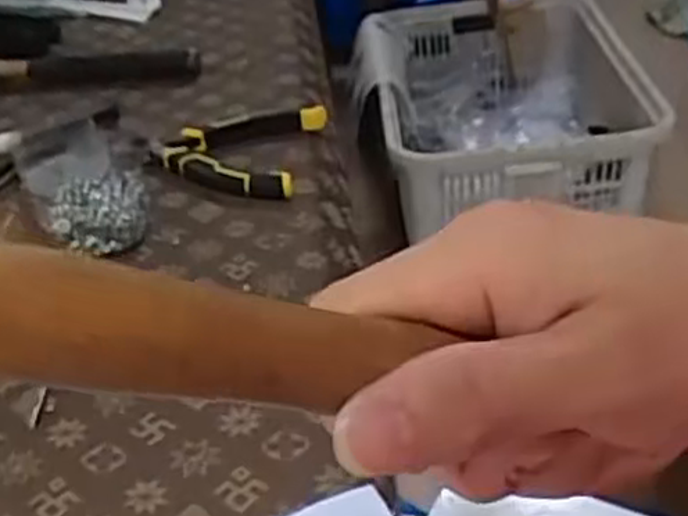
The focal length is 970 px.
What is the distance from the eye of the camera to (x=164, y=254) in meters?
0.618

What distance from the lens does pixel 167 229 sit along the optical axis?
64.5 centimetres

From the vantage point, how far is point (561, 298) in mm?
225

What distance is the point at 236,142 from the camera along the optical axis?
719 mm

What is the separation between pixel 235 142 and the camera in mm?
720

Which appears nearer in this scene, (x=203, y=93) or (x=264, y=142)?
(x=264, y=142)

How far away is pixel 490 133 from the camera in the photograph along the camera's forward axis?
192.3 cm

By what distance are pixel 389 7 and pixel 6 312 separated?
1782 millimetres

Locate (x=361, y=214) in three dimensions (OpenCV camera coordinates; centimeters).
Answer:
(2.8, -7.2, 160.4)

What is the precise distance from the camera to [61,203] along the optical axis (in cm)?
62.5

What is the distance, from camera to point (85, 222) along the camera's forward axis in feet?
2.006

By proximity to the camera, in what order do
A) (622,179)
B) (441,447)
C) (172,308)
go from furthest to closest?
1. (622,179)
2. (441,447)
3. (172,308)

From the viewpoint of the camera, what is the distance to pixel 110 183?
0.642 meters

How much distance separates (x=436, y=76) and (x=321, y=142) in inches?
52.84

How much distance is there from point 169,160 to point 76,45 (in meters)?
0.260

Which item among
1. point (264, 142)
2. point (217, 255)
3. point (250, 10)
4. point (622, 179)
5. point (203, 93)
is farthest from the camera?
point (622, 179)

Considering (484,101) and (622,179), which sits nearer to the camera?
(622,179)

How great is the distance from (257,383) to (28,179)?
1.731ft

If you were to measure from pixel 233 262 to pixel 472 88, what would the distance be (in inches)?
58.26

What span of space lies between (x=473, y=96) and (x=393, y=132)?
1.635 ft

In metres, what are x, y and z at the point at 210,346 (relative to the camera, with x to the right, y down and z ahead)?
(-0.027, 0.018, 0.195)

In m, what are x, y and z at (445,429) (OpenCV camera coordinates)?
(0.022, 0.037, 0.210)

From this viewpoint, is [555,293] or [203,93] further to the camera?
[203,93]
